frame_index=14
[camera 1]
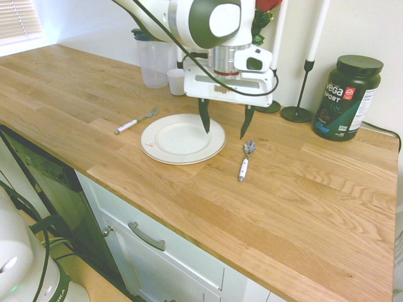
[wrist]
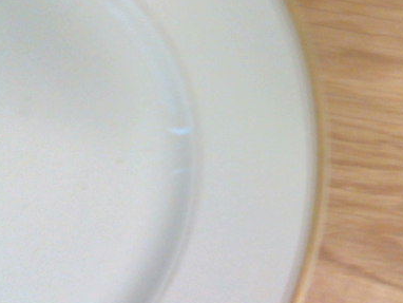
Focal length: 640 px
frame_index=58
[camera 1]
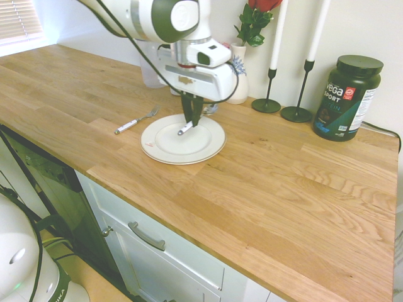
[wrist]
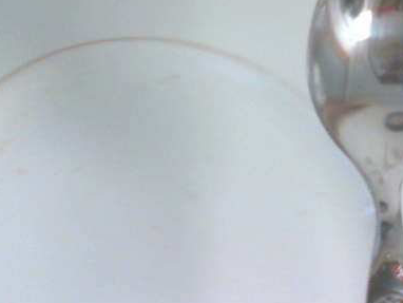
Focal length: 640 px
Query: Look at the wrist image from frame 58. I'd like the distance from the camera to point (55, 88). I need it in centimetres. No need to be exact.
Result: Approximately 23cm
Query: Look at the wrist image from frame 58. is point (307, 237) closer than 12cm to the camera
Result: No
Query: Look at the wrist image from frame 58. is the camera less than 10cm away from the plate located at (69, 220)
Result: No
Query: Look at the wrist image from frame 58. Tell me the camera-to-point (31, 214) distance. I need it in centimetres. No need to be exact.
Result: Approximately 23cm
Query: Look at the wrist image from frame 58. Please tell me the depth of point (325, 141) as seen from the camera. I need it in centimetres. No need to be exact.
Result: Approximately 23cm
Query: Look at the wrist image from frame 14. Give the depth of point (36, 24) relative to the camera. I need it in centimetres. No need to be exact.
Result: Approximately 23cm
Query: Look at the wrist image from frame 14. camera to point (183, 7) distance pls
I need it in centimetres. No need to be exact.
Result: Approximately 22cm
